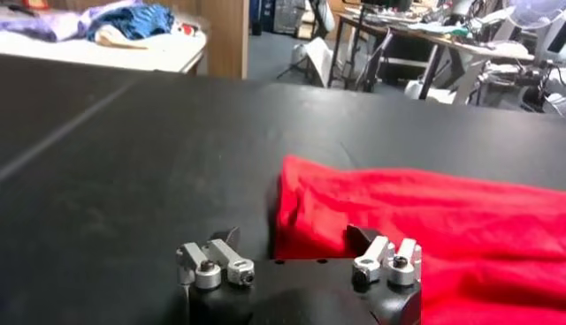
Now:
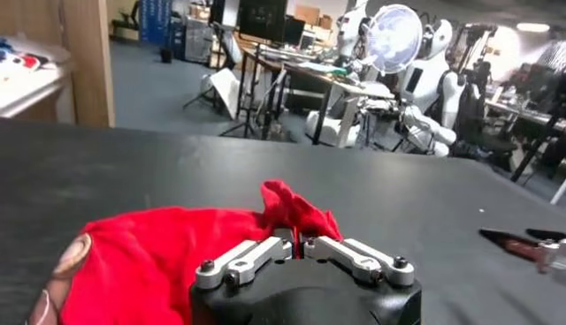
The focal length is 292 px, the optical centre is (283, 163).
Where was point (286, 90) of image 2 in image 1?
[381, 59]
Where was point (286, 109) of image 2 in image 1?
[379, 79]
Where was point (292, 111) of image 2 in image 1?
[385, 82]
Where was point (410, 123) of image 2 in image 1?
[555, 89]
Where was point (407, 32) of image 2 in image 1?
out of view
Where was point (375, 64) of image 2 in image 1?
[512, 18]
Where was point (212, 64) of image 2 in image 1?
[300, 35]
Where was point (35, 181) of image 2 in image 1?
[246, 124]
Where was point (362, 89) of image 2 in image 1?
[491, 50]
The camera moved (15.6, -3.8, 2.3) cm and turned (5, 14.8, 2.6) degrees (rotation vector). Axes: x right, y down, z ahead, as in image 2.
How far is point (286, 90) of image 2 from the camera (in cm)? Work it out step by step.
In image 1: (381, 59)
Lens distortion: small
Without the rotation = (381, 59) rotated by (-5, -14.8, -2.6) degrees = (297, 89)
Parallax in x = 297 - 286 = 11 px
Pixels from centre = 297 - 283 = 14 px
Depth = (focal length · move right - pixels from centre · move ahead) / parallax = (292 · 15.6 - 14 · 2.3) / 11 = (4555.2 - 32.2) / 11 = 4523 / 11 = 411.2 cm
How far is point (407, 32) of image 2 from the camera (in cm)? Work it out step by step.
In image 1: out of view, so can't triangulate
Depth by eye ≈ 160.0 cm
